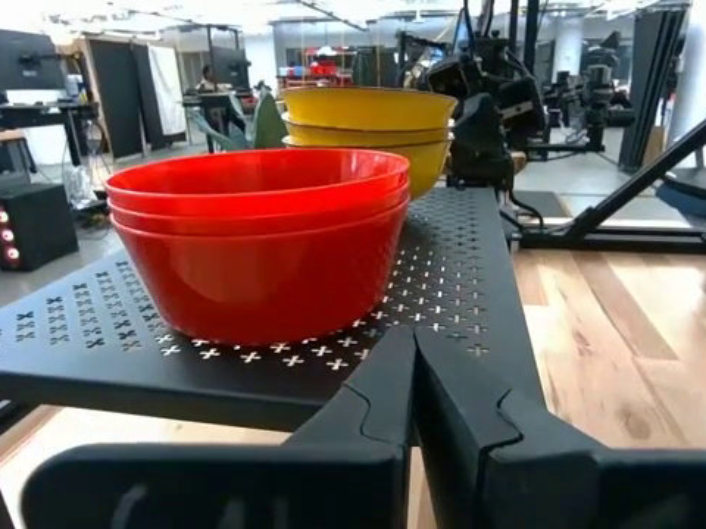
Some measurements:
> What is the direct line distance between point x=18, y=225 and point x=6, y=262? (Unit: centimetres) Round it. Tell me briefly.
About 27 centimetres apart.
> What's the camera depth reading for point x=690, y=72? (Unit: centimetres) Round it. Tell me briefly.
426 centimetres.
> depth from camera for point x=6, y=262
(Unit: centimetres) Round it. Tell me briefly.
Roughly 305 centimetres from the viewpoint.
